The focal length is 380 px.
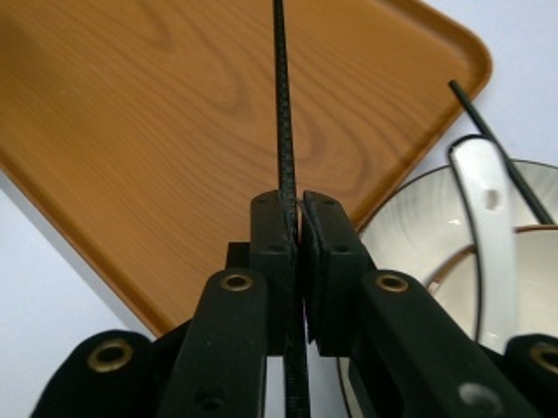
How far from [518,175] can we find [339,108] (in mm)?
101

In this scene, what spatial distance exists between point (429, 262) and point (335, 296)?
129 millimetres

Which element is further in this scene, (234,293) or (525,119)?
(525,119)

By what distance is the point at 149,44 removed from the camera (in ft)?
0.79

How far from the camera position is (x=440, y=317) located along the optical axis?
0.06m

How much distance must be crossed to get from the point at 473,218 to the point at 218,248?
0.382ft

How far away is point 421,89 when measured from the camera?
243mm

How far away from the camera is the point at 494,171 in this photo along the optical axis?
4.71 inches

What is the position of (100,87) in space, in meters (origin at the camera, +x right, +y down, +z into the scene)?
(-0.108, -0.073, 0.223)

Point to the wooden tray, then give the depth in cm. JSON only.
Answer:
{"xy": [152, 112], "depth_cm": 21.9}

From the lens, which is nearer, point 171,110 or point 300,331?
point 300,331

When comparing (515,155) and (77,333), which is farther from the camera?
(515,155)

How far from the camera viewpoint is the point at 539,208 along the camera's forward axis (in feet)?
0.65

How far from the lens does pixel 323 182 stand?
8.31 inches

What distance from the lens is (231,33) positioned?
24.9cm

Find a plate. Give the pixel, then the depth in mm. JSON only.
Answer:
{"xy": [414, 216], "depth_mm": 187}

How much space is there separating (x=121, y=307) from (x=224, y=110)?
0.12m

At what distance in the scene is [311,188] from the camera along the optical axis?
20.9cm

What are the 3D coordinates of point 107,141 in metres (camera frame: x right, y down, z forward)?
(-0.097, -0.038, 0.209)

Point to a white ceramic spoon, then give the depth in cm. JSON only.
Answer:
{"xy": [489, 235], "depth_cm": 12.0}

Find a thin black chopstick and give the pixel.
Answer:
(281, 105)
